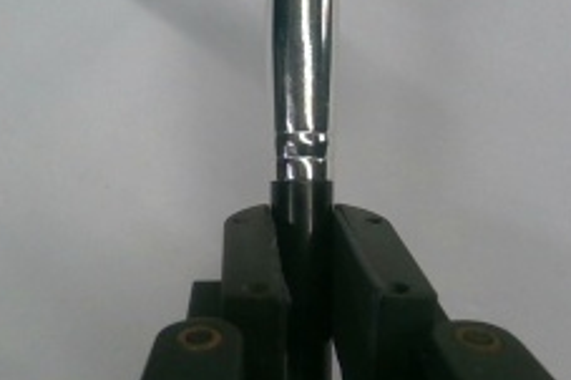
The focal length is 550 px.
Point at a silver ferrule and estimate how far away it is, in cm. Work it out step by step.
Position in the image: (293, 49)
Edge pixels: (272, 54), (330, 54)
Size in pixels = 330 - 272 = 58 px
Actual size ≈ 1.1 cm
Distance = focal length * actual size / size in pixels = 550 * 1.1 / 58 = 10.4 cm
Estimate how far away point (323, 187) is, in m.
0.103
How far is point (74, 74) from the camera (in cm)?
16.9
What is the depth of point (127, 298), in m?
0.151
